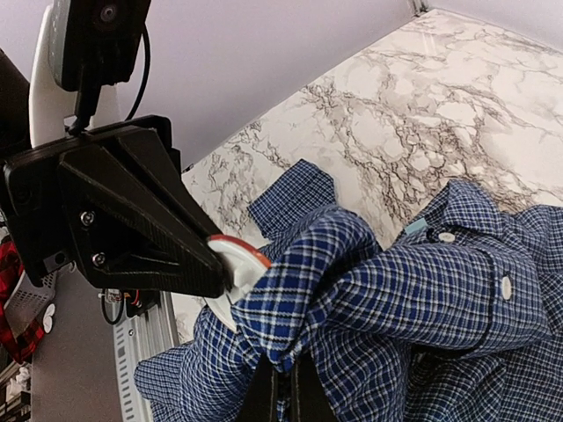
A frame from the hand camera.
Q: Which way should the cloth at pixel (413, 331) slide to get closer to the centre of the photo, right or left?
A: Left.
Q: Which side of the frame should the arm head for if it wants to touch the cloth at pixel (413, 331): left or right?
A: Right.
